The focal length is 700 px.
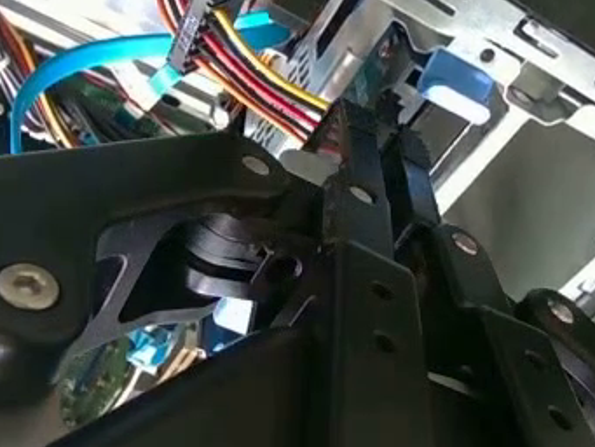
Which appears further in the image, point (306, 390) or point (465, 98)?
point (465, 98)

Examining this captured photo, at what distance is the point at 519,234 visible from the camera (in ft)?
0.788

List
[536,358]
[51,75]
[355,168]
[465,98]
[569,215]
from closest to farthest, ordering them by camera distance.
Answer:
1. [536,358]
2. [355,168]
3. [465,98]
4. [51,75]
5. [569,215]

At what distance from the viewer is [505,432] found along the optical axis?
85 mm

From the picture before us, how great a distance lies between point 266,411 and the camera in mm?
75

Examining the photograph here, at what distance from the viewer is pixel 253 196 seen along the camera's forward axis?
10.7 centimetres

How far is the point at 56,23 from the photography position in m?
0.307

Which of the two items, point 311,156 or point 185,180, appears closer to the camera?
point 185,180

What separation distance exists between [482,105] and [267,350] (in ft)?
0.288

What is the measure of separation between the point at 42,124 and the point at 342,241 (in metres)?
0.197

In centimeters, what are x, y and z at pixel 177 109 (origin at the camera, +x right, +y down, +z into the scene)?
(-5.6, -5.4, 32.5)

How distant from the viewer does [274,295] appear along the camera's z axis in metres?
0.108

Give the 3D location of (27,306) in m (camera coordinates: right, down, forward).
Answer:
(-0.027, 0.008, 0.071)

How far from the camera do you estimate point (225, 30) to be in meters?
0.148

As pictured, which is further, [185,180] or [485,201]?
[485,201]

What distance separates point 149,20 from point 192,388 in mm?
262

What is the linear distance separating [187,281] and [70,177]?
2.7cm

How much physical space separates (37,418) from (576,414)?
0.208 ft

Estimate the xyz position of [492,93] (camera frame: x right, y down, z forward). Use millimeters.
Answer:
(45, -30, 157)

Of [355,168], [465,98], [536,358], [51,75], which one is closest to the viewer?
[536,358]

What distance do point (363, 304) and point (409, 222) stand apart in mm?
45

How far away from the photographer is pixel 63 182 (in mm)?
88

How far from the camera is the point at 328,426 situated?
6.8 centimetres
